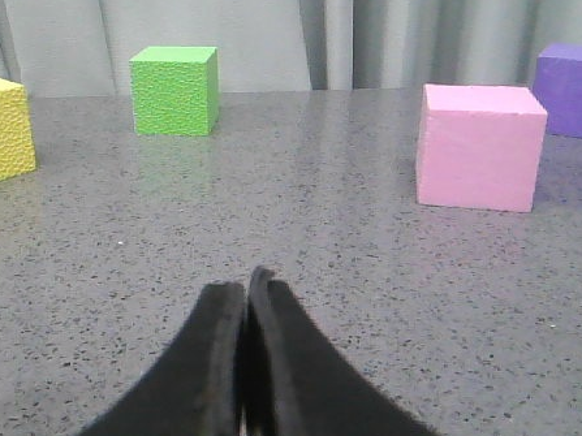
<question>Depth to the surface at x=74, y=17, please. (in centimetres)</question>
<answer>57.5</answer>
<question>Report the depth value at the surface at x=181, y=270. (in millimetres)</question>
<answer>312</answer>
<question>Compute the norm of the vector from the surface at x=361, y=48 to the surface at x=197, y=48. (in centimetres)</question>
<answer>21.0</answer>
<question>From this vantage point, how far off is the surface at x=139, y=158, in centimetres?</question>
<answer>45.5</answer>
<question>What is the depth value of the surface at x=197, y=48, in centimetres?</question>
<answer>52.3</answer>
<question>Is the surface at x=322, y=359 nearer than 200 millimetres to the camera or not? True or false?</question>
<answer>True</answer>
